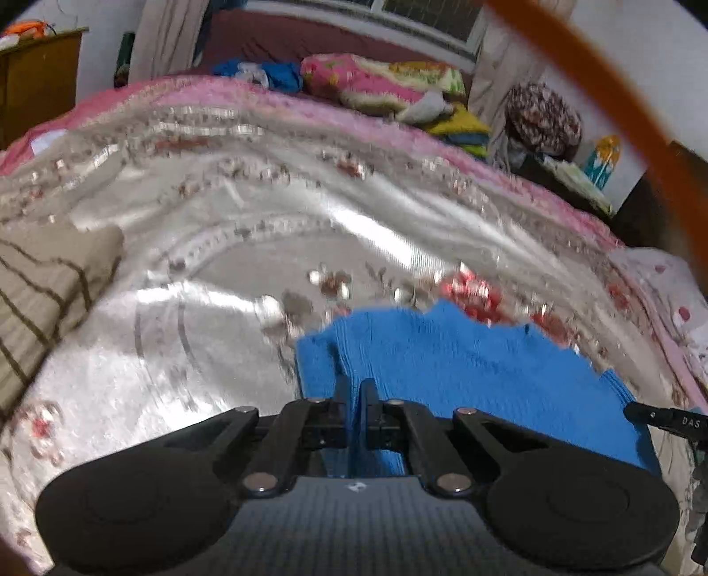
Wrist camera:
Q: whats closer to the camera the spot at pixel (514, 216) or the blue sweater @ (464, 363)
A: It's the blue sweater @ (464, 363).
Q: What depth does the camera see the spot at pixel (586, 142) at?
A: Roughly 1.42 metres.
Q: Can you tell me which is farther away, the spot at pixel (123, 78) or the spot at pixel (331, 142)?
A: The more distant is the spot at pixel (123, 78).
